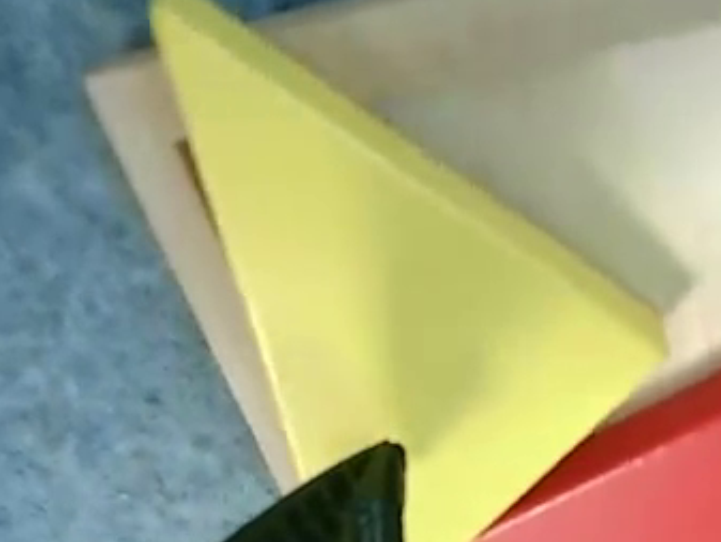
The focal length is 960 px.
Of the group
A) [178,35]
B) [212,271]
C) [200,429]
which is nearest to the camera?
[178,35]

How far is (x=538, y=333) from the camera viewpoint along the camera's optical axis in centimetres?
11.1

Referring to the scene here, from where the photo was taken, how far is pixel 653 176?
10.7cm

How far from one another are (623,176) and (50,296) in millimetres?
87

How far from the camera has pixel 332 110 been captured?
0.105m

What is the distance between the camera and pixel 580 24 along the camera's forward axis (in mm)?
97

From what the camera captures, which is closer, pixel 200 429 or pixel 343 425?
pixel 343 425

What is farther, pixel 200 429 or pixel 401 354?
pixel 200 429

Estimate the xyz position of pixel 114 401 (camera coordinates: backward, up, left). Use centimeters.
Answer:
(-15.8, -2.1, 3.8)

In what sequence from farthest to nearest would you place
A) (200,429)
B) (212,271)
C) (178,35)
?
(200,429) > (212,271) > (178,35)

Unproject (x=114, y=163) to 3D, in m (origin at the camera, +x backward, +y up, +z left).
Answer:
(-0.134, 0.014, 0.032)

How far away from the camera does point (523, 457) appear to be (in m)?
0.122

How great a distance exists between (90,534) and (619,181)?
0.386 ft

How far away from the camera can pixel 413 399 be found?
122 mm

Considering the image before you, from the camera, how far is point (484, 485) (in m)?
0.126

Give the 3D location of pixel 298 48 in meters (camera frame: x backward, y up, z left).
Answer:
(-0.108, 0.024, 0.007)

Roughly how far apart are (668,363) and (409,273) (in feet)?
0.117

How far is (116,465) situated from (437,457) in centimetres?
6.4

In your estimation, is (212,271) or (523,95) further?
(212,271)

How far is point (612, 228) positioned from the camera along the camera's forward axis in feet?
0.367

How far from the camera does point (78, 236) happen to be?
142mm

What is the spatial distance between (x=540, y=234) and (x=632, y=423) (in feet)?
0.104

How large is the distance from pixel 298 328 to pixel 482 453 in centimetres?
2.9
